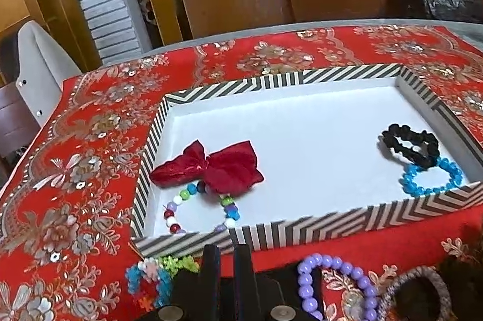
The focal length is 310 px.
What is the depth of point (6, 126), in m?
0.895
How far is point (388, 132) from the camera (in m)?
0.298
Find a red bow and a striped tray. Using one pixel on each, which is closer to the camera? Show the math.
Red bow: at (229, 171), depth ≈ 27.7 cm
Striped tray: at (301, 230), depth ≈ 22.1 cm
Compare the depths: 22.1 < 27.7
Closer to the camera: striped tray
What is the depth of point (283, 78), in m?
0.376
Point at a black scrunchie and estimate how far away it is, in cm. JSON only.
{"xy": [395, 131], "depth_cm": 30.0}
